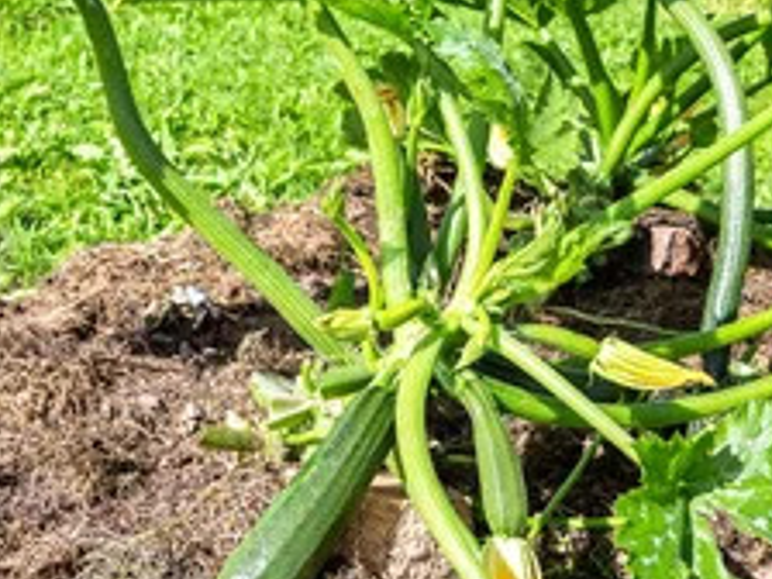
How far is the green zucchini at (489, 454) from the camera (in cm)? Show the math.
Edge pixels: (472, 372), (512, 537)
Physical span: about 18.7 cm
Apparent span = sqrt((512 - 472)^2 + (537 - 372)^2) = 170 px
Focal length: about 1250 px
Depth = focal length * physical span / apparent span = 1250 * 18.7 / 170 = 137.5 cm
